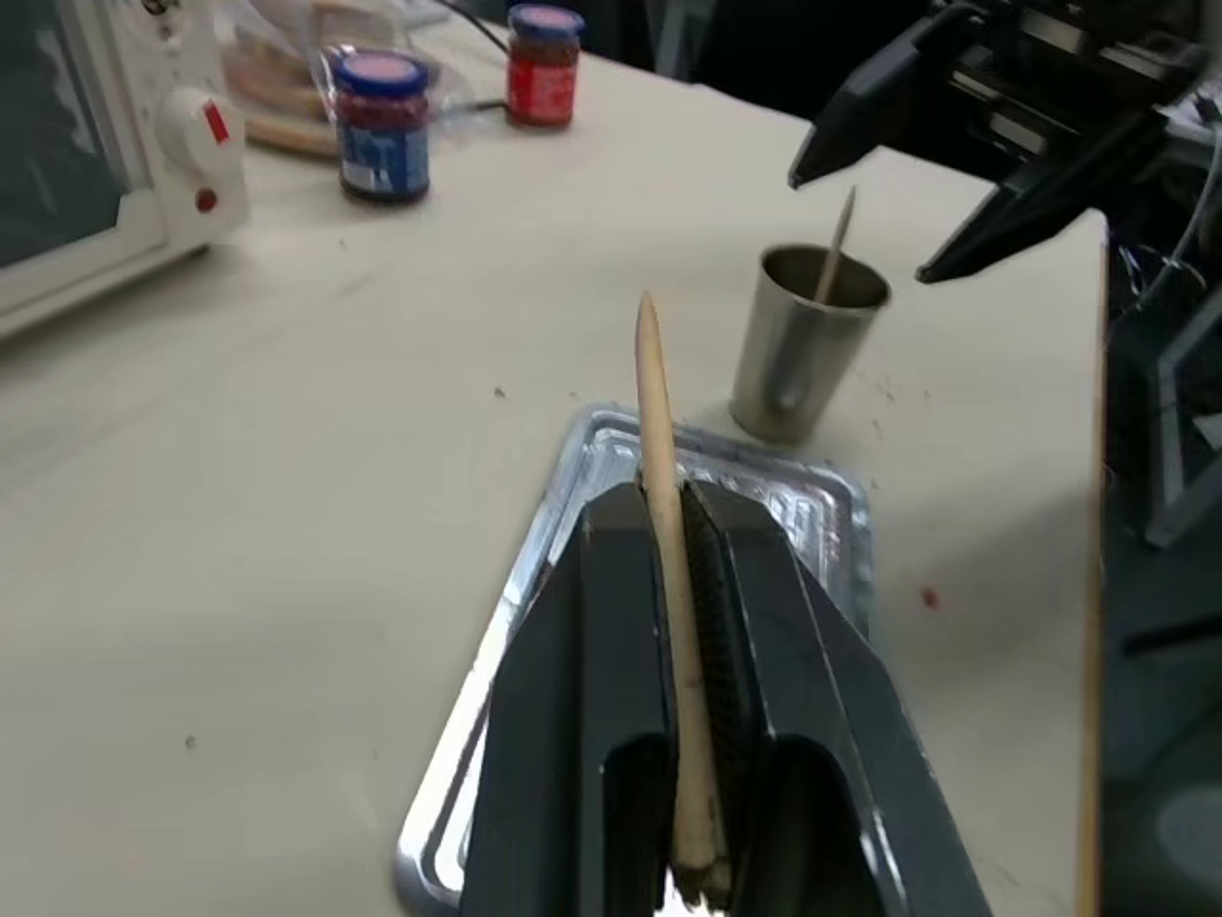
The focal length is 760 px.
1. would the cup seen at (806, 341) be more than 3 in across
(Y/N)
N
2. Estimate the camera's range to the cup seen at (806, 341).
34.8 cm from the camera.
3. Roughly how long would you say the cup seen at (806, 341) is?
Somewhere around 9.8 cm.
